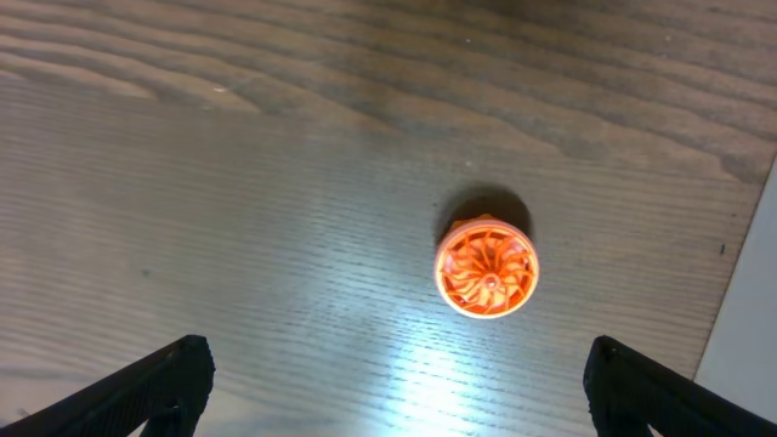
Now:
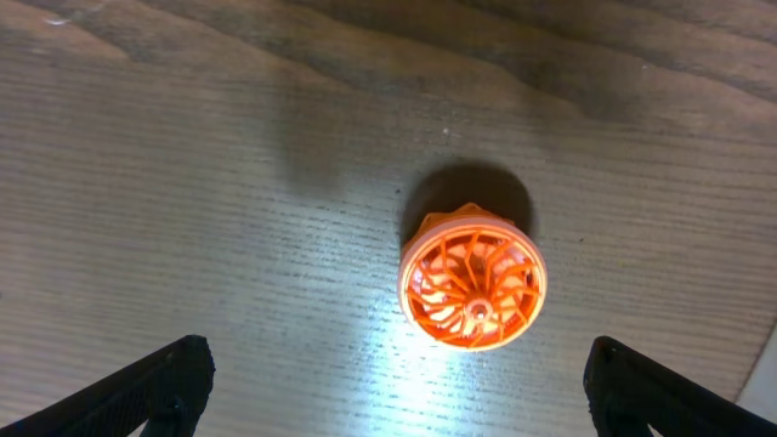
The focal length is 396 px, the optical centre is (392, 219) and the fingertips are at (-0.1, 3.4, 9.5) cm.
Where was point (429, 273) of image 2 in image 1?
[457, 258]
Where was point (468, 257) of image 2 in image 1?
[483, 248]
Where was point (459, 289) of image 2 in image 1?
[478, 268]
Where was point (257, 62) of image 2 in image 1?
[346, 116]
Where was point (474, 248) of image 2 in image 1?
[487, 241]
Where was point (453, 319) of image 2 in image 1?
[473, 292]
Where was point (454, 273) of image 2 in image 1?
[474, 258]
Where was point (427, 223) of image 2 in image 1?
[455, 226]
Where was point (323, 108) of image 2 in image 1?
[387, 147]
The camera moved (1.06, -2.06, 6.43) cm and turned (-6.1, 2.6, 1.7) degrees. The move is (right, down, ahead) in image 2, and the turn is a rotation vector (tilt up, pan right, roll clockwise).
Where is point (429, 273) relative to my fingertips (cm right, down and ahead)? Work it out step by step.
Same point in image 1: (457, 258)
Lens distortion: small
With the camera's turn undone = (457, 258) rotated by (6.1, -2.6, -1.7) degrees = (439, 214)
Parallax in y = 214 - 273 = -59 px
Pixels from centre = 214 - 219 = -5 px
Depth = (focal length × move down - pixels from centre × move ahead) / parallax = (396 × (-2.06) - (-5) × 6.43) / (-59) = (-815.76 - (-32.15)) / (-59) = -783.61 / (-59) = 13.3 cm
Right of the camera = (x - centre x) × depth / focal length = (429 - 392) × 13.3 / 396 = 1.2 cm
Down from the camera = (y - centre y) × depth / focal length = (273 - 219) × 13.3 / 396 = 1.8 cm
Offset = (right, down, depth) - fingertips = (1.2, 1.8, 13.3) - (-0.1, 3.4, 9.5) = (1.3, -1.6, 3.8) cm
Is that point where the fingertips would close? no
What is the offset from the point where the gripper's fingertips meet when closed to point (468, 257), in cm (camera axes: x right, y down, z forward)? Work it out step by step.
Same point in image 1: (483, 248)
Lens distortion: small
With the camera's turn undone = (483, 248) rotated by (6.1, -2.6, -1.7) degrees = (464, 203)
Parallax in y = 203 - 257 = -54 px
Pixels from centre = 203 - 219 = -16 px
Depth = (focal length × move down - pixels from centre × move ahead) / parallax = (396 × (-2.06) - (-16) × 6.43) / (-54) = (-815.76 - (-102.88)) / (-54) = -712.88 / (-54) = 13.2 cm
Right of the camera = (x - centre x) × depth / focal length = (468 - 392) × 13.2 / 396 = 2.5 cm
Down from the camera = (y - centre y) × depth / focal length = (257 - 219) × 13.2 / 396 = 1.3 cm
Offset = (right, down, depth) - fingertips = (2.5, 1.3, 13.2) - (-0.1, 3.4, 9.5) = (2.6, -2.1, 3.7) cm
Is that point where the fingertips would close? no
